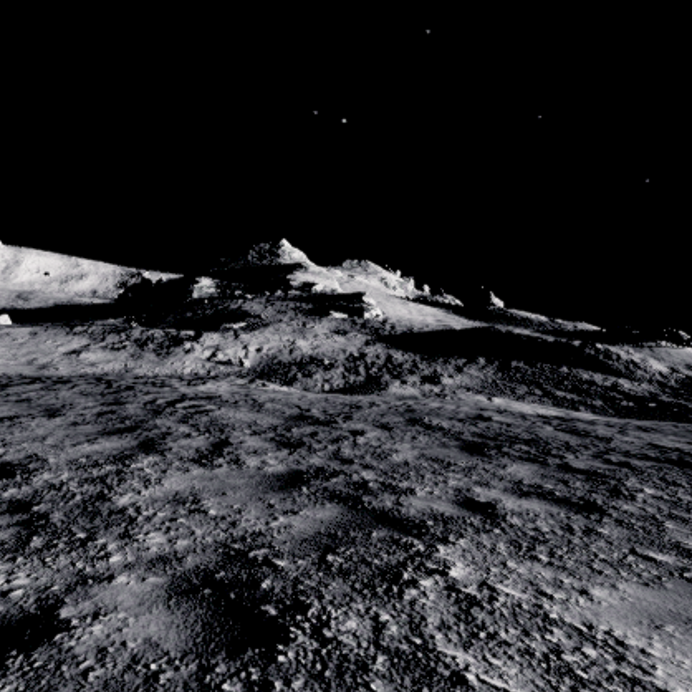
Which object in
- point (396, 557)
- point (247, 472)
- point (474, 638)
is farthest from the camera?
point (247, 472)

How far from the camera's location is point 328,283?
69608 mm

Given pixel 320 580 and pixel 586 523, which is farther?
pixel 586 523

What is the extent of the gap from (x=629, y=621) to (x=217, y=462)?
4760 mm

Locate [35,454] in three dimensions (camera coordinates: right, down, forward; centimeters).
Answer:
(-398, 140, 625)

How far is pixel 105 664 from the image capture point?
6.46 feet

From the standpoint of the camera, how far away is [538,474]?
7.18 meters

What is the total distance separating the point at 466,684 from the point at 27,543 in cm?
290

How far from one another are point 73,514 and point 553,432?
33.3 feet

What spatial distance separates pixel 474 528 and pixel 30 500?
12.4ft

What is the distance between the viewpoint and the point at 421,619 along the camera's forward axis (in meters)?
2.55

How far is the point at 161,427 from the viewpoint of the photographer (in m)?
9.02

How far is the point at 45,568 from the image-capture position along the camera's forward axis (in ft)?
9.71

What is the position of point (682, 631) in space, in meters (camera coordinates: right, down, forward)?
(1.59, 1.38, 2.79)

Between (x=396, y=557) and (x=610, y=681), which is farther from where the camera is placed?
(x=396, y=557)

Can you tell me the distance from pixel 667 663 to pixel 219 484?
4009 millimetres

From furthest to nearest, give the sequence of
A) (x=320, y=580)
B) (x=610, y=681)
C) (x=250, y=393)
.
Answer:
(x=250, y=393) → (x=320, y=580) → (x=610, y=681)

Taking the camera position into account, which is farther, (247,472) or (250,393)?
(250,393)

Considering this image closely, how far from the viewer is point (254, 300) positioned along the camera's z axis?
59.9m

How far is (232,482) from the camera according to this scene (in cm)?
552

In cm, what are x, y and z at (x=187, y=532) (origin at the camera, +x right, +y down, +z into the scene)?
(-120, 141, 384)

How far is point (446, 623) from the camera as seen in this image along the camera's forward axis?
254 cm

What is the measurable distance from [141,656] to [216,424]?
801 cm
